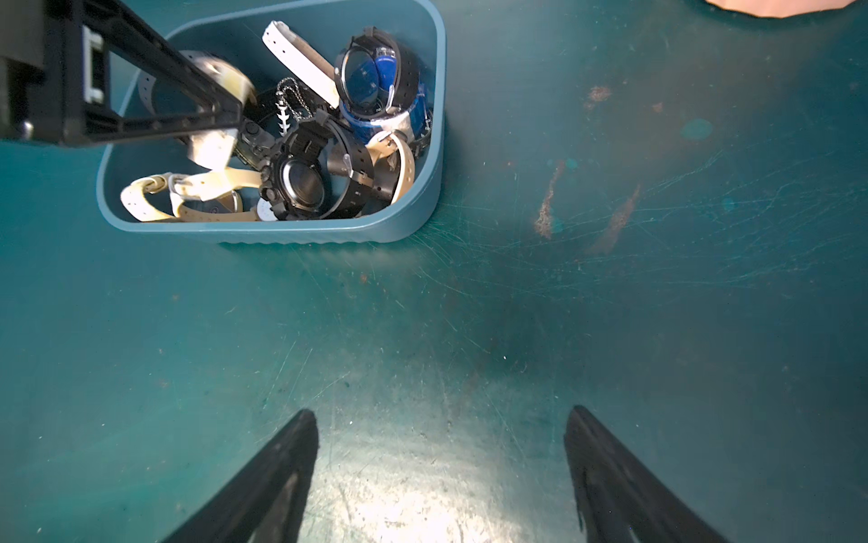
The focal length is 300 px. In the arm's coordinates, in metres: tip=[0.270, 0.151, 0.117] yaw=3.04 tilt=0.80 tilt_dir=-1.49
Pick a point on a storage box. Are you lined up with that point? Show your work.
Storage box: at (327, 21)
Going straight down, the gripper lands at: (463, 402)
Error right in the image ≈ -0.093 m
Error up in the image ≈ 0.250 m
Image right, in the arm's axes = (cos(yaw), sin(yaw)) = (cos(3.04), sin(3.04)) = (-0.995, 0.101)
Image up, in the arm's axes = (-sin(yaw), cos(yaw)) = (-0.101, -0.995)
Move = error right * image right + error up * image up = -0.093 * (-0.995, 0.101) + 0.250 * (-0.101, -0.995) = (0.067, -0.258) m
New position = tip + move = (0.270, 0.151) + (0.067, -0.258) = (0.337, -0.107) m
Length of the move = sqrt(0.067^2 + (-0.258)^2) = 0.267 m
Lined up (within 0.02 m)? 0.267 >= 0.02, so no
